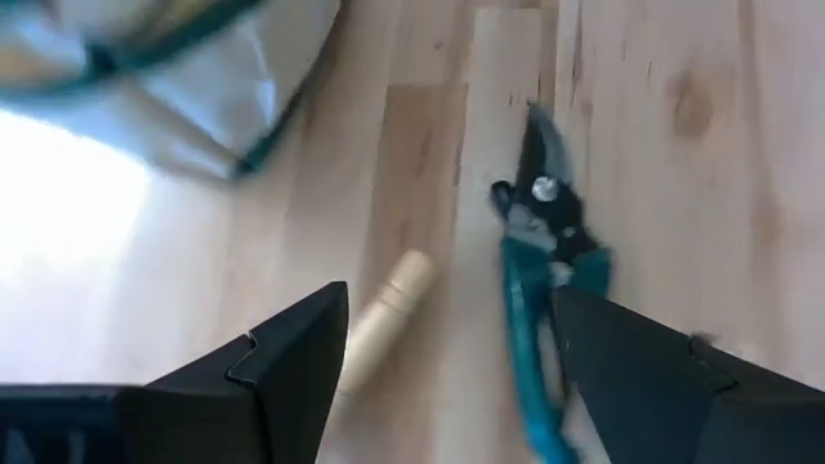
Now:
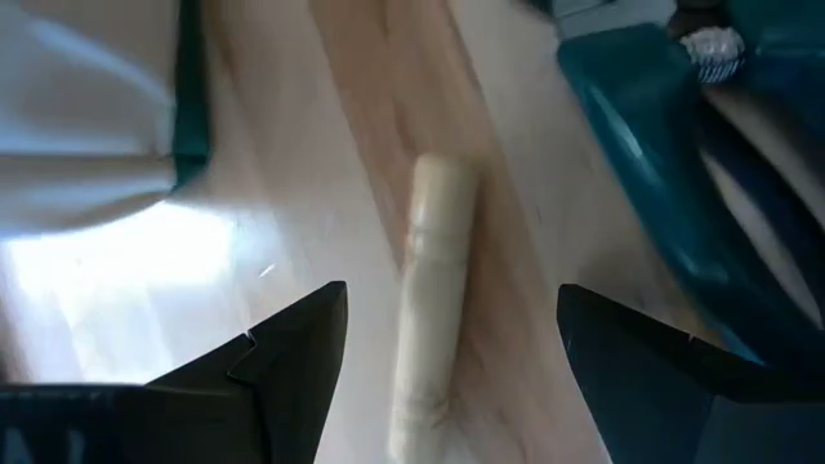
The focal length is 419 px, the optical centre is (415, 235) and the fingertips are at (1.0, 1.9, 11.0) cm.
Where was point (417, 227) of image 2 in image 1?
[393, 284]
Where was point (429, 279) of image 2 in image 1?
[388, 317]
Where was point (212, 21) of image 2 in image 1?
[309, 99]
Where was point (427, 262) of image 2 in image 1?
[390, 306]
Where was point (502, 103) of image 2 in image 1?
[464, 245]
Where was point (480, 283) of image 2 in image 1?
[411, 333]
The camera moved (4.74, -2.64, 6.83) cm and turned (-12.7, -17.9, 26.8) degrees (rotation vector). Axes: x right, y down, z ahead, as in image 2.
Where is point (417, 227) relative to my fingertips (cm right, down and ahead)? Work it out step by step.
Same point in image 1: (393, 284)
Lens distortion: small
Corrected for the turn = (393, 284) rotated by (12.7, 17.9, -26.8) degrees = (526, 167)
Shift in x = 526 − 417 = 109 px
Pixels from centre = 526 − 415 = 111 px
Depth = (focal length × move right − pixels from centre × move ahead) / shift = (419 × 4.74 − 111 × 6.83) / 109 = (1986.06 − 758.13) / 109 = 1227.93 / 109 = 11.3 cm
Right of the camera = (x − centre x) × depth / focal length = (417 − 415) × 11.3 / 419 = 0.1 cm
Down from the camera = (y − centre y) × depth / focal length = (227 − 235) × 11.3 / 419 = -0.2 cm
Offset = (right, down, depth) − fingertips = (0.1, -0.2, 11.3) − (1.0, 1.9, 11.0) = (-0.9, -2.1, 0.3) cm
Between the fingers? no
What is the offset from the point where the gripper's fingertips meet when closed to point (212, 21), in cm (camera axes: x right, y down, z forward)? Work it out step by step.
Same point in image 1: (309, 99)
Lens distortion: small
Corrected for the turn = (309, 99) rotated by (12.7, 17.9, -26.8) degrees = (361, 37)
Shift in x = 361 − 212 = 149 px
Pixels from centre = 361 − 415 = -54 px
Depth = (focal length × move right − pixels from centre × move ahead) / shift = (419 × 4.74 − (-54) × 6.83) / 149 = (1986.06 − (-368.82)) / 149 = 2354.88 / 149 = 15.8 cm
Right of the camera ≈ -7.8 cm
Down from the camera ≈ -8.2 cm
Offset = (right, down, depth) − fingertips = (-7.8, -8.2, 15.8) − (1.0, 1.9, 11.0) = (-8.8, -10.1, 4.8) cm
Between the fingers? no
